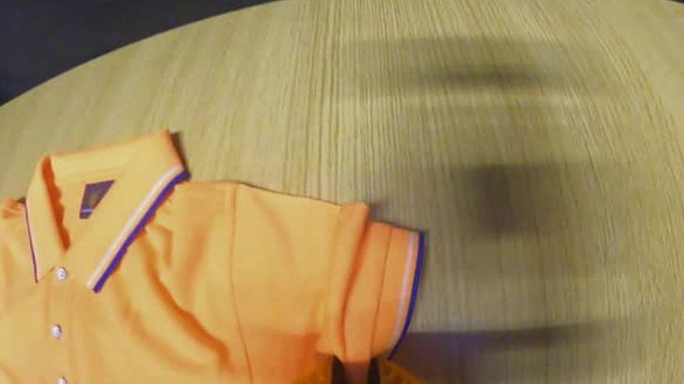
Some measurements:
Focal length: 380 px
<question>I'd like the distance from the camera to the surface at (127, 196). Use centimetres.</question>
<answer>Approximately 21.2 centimetres</answer>
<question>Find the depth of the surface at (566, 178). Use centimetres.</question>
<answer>Approximately 16.5 centimetres</answer>
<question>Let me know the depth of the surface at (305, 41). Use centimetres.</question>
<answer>Approximately 24.9 centimetres</answer>
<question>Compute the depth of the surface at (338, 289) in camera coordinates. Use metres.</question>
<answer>Approximately 0.155 metres</answer>
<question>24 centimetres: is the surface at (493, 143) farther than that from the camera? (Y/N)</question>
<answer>N</answer>
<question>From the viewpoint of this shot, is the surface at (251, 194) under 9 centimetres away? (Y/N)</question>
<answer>N</answer>
